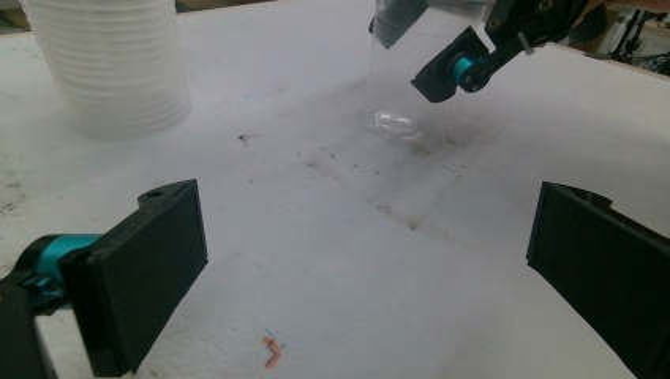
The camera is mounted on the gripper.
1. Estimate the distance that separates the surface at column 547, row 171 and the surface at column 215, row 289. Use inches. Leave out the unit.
8.9
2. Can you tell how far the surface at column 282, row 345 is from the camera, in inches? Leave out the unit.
4.9
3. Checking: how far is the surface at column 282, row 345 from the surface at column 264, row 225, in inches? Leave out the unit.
2.3
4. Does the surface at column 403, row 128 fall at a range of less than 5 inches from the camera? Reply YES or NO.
NO.
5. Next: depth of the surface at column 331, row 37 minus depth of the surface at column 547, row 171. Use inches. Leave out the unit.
6.3
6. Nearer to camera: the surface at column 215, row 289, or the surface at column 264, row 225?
surface at column 215, row 289
